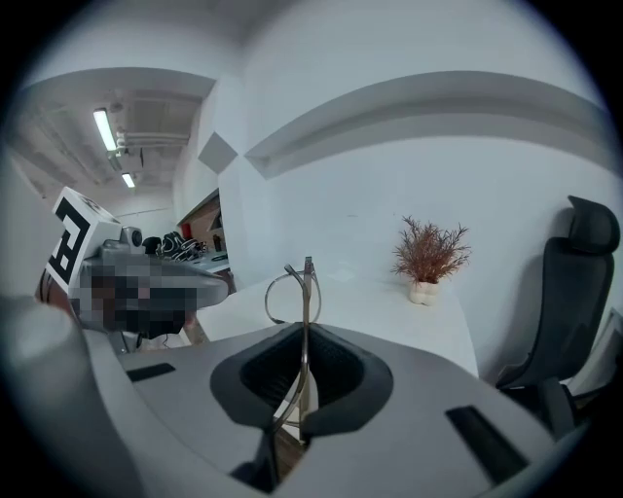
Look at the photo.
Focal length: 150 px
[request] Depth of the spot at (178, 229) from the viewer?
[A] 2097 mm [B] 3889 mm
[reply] B
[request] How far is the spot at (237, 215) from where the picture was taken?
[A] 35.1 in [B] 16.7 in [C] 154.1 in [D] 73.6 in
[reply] A
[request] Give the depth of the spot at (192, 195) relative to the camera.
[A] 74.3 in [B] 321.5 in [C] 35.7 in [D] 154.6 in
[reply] A
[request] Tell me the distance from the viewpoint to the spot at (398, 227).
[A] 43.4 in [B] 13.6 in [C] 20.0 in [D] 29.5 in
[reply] C
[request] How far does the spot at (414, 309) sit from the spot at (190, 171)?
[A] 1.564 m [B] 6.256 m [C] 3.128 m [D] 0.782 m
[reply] C
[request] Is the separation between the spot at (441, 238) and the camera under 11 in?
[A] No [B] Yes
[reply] A
